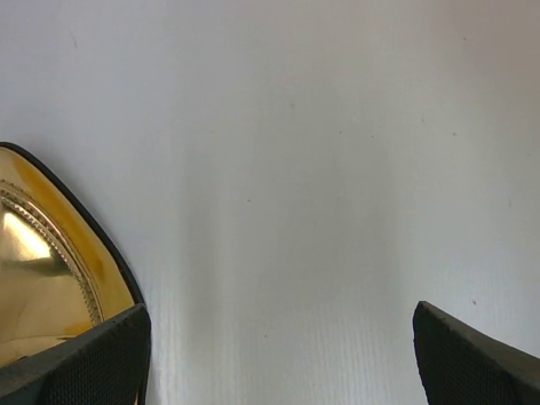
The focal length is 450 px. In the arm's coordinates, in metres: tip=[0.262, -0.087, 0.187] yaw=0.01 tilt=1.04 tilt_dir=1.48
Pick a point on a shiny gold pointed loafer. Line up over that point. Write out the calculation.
Shiny gold pointed loafer: at (48, 277)
Spot straight below the gripper: (240, 320)
Error right in the picture ≈ -0.117 m
Error up in the picture ≈ 0.025 m
Picture right, in the arm's axes = (cos(yaw), sin(yaw)) = (cos(0.01), sin(0.01)) = (1.000, 0.010)
Picture up, in the arm's axes = (-sin(yaw), cos(yaw)) = (-0.010, 1.000)
Move = error right · picture right + error up · picture up = -0.117 · (1.000, 0.010) + 0.025 · (-0.010, 1.000) = (-0.117, 0.024) m
New position = tip + move = (0.262, -0.087) + (-0.117, 0.024) = (0.145, -0.063) m
Distance to move = √((-0.117)² + 0.024²) = 0.119 m
Lined up to begin with (within 0.02 m)? 0.119 ≥ 0.02, so no
